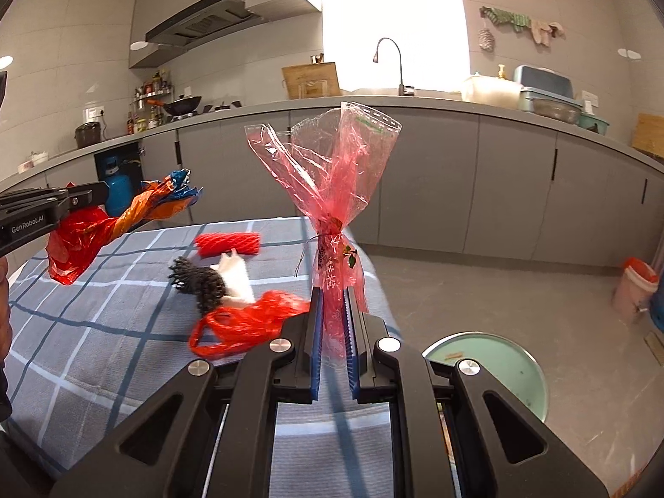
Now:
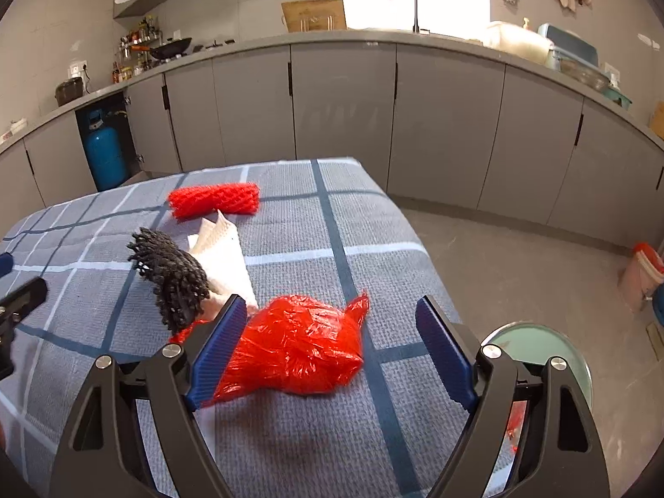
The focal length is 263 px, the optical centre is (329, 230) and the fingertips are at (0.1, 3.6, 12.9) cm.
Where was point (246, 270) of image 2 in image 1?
[250, 287]
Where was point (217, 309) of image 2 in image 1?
[231, 304]
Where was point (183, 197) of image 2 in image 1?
[206, 240]
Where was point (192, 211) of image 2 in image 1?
[212, 251]
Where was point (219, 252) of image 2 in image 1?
[232, 275]
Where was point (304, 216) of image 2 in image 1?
[292, 256]
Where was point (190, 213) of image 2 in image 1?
[211, 252]
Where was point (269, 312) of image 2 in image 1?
[260, 299]
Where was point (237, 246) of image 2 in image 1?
[244, 273]
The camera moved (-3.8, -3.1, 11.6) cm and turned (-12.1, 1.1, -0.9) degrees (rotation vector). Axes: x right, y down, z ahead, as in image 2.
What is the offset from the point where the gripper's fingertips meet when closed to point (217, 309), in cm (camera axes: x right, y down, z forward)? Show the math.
Same point in image 1: (231, 304)
Lens distortion: significant, but it mostly cancels in the depth
Without the rotation = (231, 304) rotated by (12.1, -1.1, 0.9) degrees = (228, 245)
Shift in y = 245 - 309 = -64 px
Pixels from centre = 245 - 230 = 15 px
Depth = (focal length * move down - pixels from centre * move ahead) / shift = (263 * (-3.1) - 15 * 11.6) / (-64) = (-815.3 - 174) / (-64) = -989.3 / (-64) = 15.5 cm
Right of the camera: about -7.3 cm
Down from the camera: about 5.2 cm
From the fingertips = (right, down, depth) - fingertips = (-7.3, 5.2, 15.5) - (0.1, 3.6, 12.9) = (-7.4, 1.6, 2.6) cm
Between the fingers? no
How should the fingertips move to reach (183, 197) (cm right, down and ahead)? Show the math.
Same point in image 1: (206, 240)
Lens distortion: too large to triangulate
Depth by eye: about 26.1 cm
Right of the camera: about -16.4 cm
Down from the camera: about -3.7 cm
From the fingertips = (right, down, depth) - fingertips = (-16.4, -3.7, 26.1) - (0.1, 3.6, 12.9) = (-16.5, -7.3, 13.2) cm
Between the fingers? no
